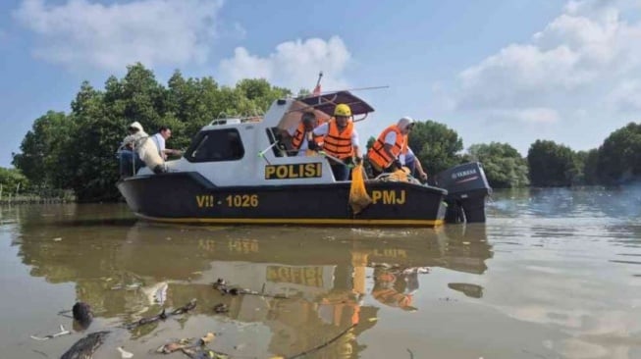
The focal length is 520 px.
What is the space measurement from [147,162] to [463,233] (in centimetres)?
615

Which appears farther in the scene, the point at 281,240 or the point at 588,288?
the point at 281,240

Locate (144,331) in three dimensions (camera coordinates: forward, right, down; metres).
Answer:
(2.97, -1.00, 0.86)

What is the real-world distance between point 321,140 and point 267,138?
1052mm

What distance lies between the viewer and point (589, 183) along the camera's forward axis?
67.1m

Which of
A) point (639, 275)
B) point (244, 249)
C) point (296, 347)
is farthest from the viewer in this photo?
point (244, 249)

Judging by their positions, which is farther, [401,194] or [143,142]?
[143,142]

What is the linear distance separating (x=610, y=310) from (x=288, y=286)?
87.2 inches

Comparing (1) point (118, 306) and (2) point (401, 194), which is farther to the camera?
(2) point (401, 194)

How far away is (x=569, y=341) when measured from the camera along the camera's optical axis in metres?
2.67

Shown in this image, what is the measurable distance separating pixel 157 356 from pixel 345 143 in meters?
6.84

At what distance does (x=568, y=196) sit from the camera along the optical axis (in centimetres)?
2350

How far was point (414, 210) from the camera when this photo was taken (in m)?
8.50

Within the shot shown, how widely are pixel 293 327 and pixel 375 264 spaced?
212cm

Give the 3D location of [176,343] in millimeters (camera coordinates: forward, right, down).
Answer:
(2723, -752, 857)

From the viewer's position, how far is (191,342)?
108 inches

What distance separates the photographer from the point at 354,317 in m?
3.16

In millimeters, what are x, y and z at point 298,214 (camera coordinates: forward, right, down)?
(9070, -375, 605)

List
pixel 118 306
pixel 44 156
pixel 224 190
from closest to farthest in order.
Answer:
pixel 118 306, pixel 224 190, pixel 44 156

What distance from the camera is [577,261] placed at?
16.4ft

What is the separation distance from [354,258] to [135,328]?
276 cm

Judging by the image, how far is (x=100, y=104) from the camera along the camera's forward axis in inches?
1060

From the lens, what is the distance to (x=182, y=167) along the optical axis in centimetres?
1011
